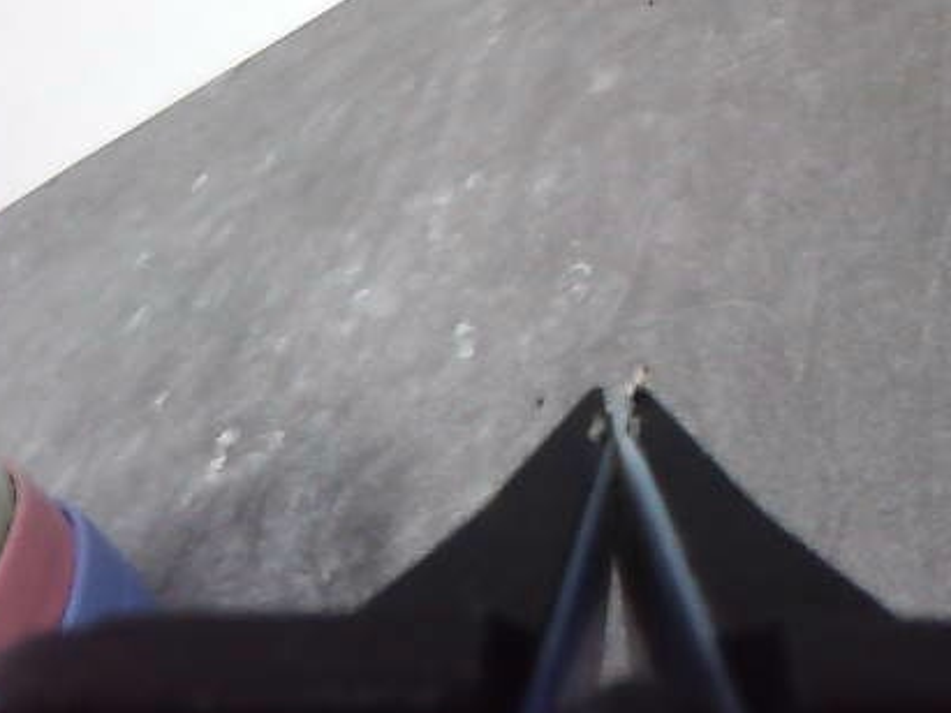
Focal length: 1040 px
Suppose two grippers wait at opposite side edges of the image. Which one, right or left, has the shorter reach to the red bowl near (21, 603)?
left
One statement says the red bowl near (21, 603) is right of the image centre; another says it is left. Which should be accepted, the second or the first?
the second
